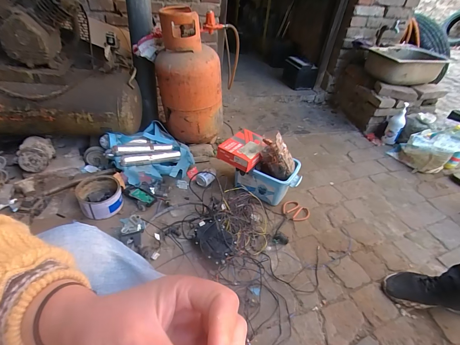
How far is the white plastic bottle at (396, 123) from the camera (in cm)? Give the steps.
Endpoints: (408, 102), (385, 144)
Actual size ≈ 28.8 cm
Size in pixels = √((408 − 385)² + (144 − 102)²) = 48 px
Focal length ≈ 260 px
Depth = focal length × actual size / size in pixels = 260 × 28.8 / 48 = 156.0 cm
